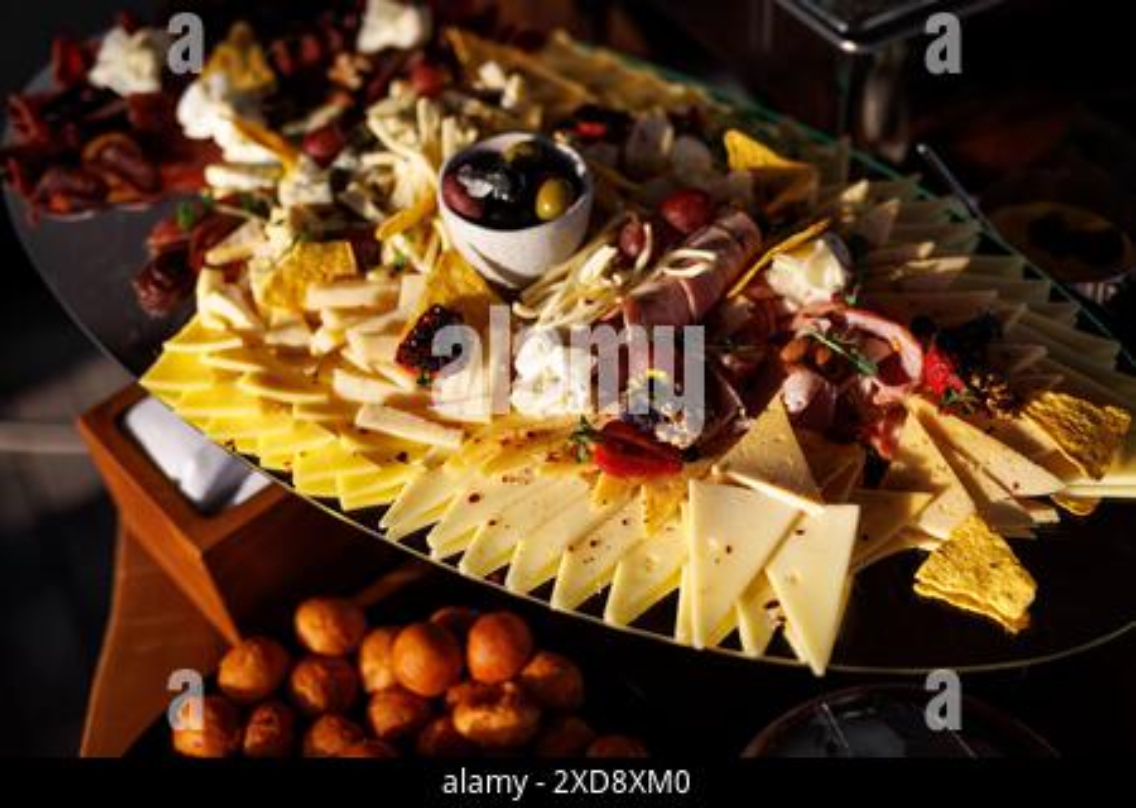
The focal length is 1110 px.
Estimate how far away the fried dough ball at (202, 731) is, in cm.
53.8
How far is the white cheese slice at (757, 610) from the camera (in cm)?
46.6
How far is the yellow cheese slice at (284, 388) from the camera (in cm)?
55.8
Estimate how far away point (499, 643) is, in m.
0.55
